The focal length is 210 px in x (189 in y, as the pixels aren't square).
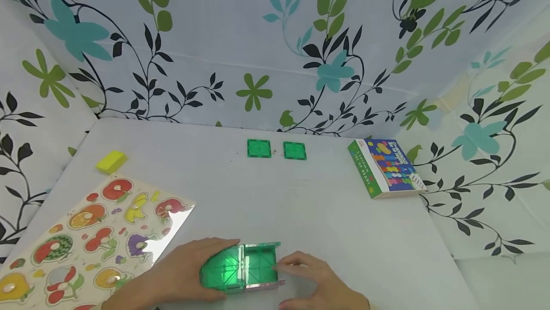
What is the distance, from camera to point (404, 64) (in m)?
0.545

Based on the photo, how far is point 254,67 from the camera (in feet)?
1.687

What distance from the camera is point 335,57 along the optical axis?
0.521 m

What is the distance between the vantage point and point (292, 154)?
67.8 cm

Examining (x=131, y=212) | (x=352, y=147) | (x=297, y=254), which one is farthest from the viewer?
(x=352, y=147)

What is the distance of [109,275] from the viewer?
390mm

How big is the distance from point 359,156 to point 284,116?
290mm

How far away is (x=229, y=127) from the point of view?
2.267 ft

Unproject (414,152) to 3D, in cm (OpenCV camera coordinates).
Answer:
(48.3, -0.7, 73.8)

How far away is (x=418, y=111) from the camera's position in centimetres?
70.9

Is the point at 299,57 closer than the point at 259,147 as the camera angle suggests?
Yes

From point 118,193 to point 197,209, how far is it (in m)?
0.184

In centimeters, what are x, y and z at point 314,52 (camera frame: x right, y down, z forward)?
(8.8, -27.6, 50.4)

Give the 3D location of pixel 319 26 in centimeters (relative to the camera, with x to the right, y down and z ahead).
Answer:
(9.0, -31.2, 45.4)

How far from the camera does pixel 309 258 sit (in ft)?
1.276

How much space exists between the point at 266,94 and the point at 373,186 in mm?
444

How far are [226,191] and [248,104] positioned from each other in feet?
0.936

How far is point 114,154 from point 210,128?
0.856ft

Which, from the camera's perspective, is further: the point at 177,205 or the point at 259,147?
the point at 259,147

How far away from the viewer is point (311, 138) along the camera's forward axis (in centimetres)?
74.8

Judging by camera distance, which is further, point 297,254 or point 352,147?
point 352,147

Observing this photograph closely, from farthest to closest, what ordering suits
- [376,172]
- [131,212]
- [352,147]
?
[352,147], [376,172], [131,212]

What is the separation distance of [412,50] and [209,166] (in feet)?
2.050
